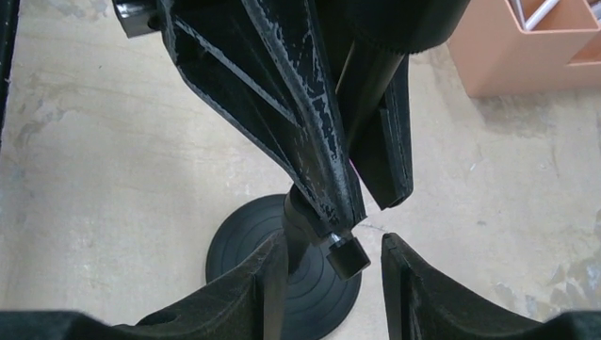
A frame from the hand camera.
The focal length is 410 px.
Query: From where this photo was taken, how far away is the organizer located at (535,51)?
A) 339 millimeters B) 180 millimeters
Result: A)
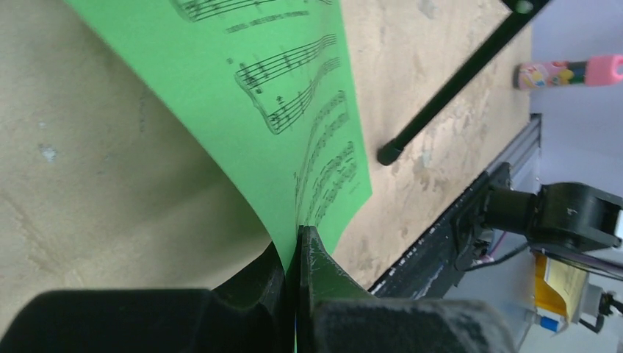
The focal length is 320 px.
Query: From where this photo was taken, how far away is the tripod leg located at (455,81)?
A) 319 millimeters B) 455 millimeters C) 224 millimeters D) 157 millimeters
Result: C)
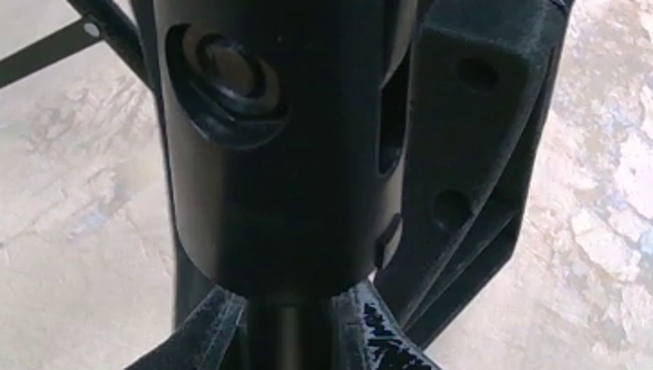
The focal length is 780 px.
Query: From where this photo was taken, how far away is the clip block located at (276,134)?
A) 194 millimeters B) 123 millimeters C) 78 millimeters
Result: C)
